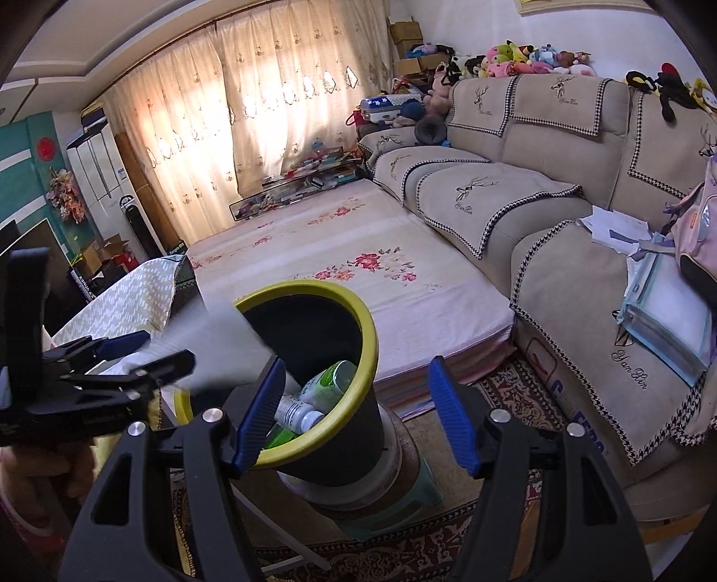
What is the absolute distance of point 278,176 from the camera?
8.169ft

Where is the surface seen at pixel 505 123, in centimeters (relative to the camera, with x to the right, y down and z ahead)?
(82.9, -94.3, 115.6)

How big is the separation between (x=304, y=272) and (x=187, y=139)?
2.13 metres

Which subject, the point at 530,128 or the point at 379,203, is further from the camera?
the point at 379,203

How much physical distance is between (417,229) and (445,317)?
65.1cm

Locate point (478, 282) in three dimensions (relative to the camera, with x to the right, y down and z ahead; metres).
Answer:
(0.448, -0.040, 0.944)

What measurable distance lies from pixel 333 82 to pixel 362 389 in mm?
2830

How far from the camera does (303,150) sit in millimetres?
2448

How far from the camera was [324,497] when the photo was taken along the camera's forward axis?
344 mm

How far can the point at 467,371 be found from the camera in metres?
0.82

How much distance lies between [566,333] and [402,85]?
2483 mm

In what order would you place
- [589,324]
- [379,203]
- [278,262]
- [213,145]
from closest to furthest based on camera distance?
[589,324] → [278,262] → [379,203] → [213,145]

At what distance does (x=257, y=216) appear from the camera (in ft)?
7.59

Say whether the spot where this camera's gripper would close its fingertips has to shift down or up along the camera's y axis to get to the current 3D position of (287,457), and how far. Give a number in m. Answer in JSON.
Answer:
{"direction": "down", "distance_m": 0.085}

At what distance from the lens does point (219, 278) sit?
1.53m

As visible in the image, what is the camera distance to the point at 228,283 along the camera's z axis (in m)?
1.45

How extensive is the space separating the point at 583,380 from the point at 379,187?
1.93 metres

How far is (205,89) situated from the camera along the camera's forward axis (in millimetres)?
1799

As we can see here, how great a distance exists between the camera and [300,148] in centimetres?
243.9

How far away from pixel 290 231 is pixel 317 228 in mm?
213

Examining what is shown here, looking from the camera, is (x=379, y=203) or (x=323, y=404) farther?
(x=379, y=203)

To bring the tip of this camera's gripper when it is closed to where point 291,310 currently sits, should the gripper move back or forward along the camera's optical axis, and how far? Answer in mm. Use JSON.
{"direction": "forward", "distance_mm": 223}

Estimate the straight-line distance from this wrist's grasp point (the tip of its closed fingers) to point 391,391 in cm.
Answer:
70.7

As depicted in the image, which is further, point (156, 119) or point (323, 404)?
point (156, 119)

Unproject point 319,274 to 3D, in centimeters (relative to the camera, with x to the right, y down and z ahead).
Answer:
(-16.8, -8.8, 126.5)

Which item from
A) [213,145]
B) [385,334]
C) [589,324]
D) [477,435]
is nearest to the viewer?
[477,435]

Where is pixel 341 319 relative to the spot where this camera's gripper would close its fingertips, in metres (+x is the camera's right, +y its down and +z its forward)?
(-0.018, -0.006, 0.189)
